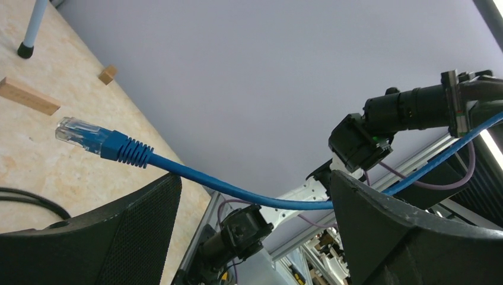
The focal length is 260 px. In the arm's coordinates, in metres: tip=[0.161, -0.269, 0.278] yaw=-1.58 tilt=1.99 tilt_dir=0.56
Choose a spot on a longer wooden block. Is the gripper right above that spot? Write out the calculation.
Longer wooden block: at (16, 91)
Where the gripper would land: below the picture
Gap right in the picture ≈ -0.265 m
Gap up in the picture ≈ 0.235 m
Picture right, in the arm's axes = (cos(yaw), sin(yaw)) = (cos(-1.58), sin(-1.58)) = (-0.009, -1.000)
Picture up, in the arm's axes = (-sin(yaw), cos(yaw)) = (1.000, -0.009)
Move = gap right * picture right + gap up * picture up = -0.265 * (-0.009, -1.000) + 0.235 * (1.000, -0.009) = (0.237, 0.263) m
New position = tip + move = (0.161, -0.269) + (0.237, 0.263) = (0.398, -0.006) m
Length of the move = sqrt(0.237^2 + 0.263^2) = 0.354 m
Lined up (within 0.02 m)? 0.354 >= 0.02, so no
